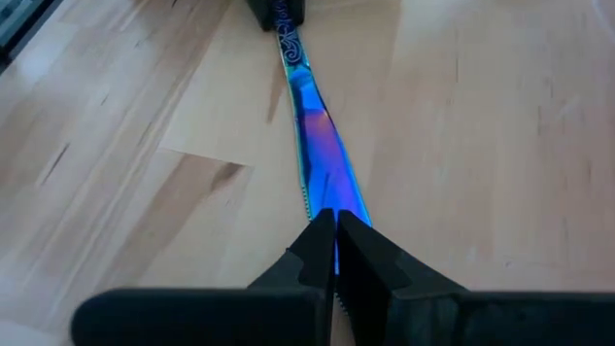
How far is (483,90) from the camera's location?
121 millimetres

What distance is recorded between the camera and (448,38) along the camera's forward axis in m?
0.132

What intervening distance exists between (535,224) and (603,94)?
61 millimetres

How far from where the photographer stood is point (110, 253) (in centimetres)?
10.6

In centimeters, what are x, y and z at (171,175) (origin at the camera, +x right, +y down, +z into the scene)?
(-5.0, 0.1, 11.6)

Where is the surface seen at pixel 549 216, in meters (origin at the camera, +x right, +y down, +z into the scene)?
(0.078, 0.014, 0.102)

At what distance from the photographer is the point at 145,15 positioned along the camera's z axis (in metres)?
0.149

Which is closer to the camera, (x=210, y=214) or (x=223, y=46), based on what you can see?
(x=210, y=214)

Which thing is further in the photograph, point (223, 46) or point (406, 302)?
point (223, 46)

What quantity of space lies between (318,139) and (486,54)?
3.11 inches

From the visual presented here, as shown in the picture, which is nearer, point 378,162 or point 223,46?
point 378,162

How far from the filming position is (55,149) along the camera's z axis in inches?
4.87

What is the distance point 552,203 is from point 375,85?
0.073m

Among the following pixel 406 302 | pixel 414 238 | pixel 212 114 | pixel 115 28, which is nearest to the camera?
pixel 406 302

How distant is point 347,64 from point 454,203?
2.70 inches

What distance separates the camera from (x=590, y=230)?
0.099 metres

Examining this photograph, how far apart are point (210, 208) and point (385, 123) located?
71 millimetres

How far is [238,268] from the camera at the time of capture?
0.332ft

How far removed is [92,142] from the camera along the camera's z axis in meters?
0.124

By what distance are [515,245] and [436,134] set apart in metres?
0.044

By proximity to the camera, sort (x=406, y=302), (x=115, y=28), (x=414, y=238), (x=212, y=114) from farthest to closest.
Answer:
(x=115, y=28) → (x=212, y=114) → (x=414, y=238) → (x=406, y=302)

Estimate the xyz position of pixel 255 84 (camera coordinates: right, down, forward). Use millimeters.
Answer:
(-21, -36, 129)

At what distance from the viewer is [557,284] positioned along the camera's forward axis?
0.309 ft
